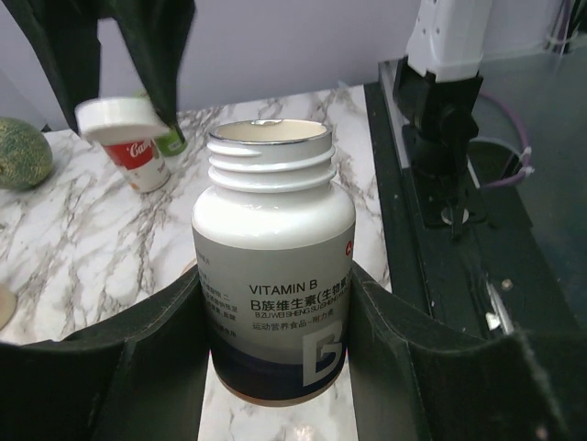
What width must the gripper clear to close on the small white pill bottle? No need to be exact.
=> 4 cm.
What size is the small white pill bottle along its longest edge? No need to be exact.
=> 9 cm.
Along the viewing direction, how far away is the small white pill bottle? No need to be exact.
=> 9 cm.
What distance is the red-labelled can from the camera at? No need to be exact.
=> 53 cm.
